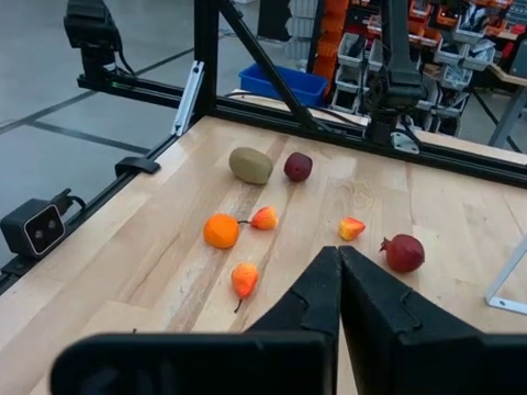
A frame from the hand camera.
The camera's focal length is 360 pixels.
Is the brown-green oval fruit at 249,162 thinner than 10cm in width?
yes

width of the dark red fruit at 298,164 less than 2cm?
no

